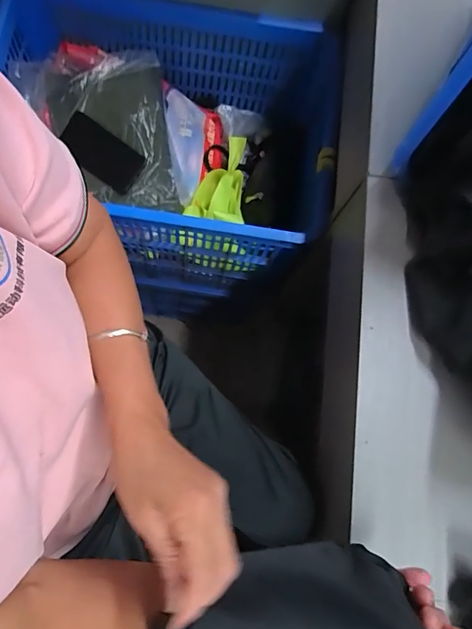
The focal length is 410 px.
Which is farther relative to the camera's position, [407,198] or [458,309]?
[407,198]

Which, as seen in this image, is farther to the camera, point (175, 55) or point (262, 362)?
point (262, 362)

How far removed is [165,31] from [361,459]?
79.4 centimetres

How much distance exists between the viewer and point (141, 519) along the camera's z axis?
26.2 cm

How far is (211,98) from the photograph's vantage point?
921 millimetres

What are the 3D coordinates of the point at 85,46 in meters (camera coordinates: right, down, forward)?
(-0.291, -0.502, 0.803)

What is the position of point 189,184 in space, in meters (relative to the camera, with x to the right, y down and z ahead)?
(-0.100, -0.254, 0.847)

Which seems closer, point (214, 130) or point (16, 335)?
point (16, 335)

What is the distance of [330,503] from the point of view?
0.552m

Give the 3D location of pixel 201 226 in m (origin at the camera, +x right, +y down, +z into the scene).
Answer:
(-0.059, -0.134, 0.659)

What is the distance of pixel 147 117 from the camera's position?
786 mm

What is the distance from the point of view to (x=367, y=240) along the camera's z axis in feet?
1.762

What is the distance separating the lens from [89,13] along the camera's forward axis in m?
0.757

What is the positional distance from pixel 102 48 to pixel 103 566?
0.879m

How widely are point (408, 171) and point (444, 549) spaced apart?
0.418 metres

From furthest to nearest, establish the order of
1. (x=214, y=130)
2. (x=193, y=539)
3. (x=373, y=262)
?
(x=214, y=130) > (x=373, y=262) > (x=193, y=539)

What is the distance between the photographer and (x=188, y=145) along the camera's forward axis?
857 millimetres

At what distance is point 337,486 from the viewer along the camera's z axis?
1.869 ft

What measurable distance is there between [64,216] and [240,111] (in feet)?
2.406

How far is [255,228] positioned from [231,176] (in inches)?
9.85

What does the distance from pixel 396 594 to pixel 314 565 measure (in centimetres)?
6.4

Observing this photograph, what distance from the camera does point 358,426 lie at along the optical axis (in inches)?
18.41

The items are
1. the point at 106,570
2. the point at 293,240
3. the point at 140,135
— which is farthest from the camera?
the point at 140,135
